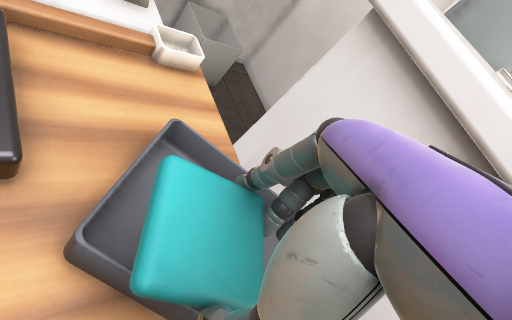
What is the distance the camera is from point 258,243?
0.177 metres

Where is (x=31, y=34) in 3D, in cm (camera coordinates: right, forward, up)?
(-16.9, 24.0, 9.5)

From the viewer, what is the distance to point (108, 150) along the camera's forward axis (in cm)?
22.8

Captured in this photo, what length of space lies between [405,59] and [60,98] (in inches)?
15.87

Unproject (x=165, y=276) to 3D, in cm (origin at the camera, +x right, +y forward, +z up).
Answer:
(-3.8, 13.3, -4.9)

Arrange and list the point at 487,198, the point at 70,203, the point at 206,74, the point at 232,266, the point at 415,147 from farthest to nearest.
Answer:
the point at 206,74, the point at 70,203, the point at 232,266, the point at 415,147, the point at 487,198

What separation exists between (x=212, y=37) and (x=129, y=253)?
1.746 meters

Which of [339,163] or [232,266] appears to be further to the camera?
[232,266]

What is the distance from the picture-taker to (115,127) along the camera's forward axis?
242 millimetres

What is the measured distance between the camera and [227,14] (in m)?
1.708

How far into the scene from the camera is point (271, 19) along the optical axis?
73.32 inches

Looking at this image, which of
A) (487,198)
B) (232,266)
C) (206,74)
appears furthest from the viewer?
(206,74)

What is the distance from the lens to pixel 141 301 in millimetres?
180

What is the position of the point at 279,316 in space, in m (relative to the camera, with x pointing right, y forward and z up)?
(0.007, 0.088, -0.043)

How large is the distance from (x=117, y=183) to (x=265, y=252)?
134 millimetres

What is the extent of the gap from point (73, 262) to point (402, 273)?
16.9 centimetres

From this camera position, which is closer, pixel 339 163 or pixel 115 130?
pixel 339 163

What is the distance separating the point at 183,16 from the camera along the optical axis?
60.61 inches

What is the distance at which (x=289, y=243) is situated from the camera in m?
0.088

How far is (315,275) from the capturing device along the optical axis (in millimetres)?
81

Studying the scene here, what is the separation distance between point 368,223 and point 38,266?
171 millimetres

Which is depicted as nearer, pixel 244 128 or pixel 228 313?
pixel 228 313

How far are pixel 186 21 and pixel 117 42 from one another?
54.18 inches
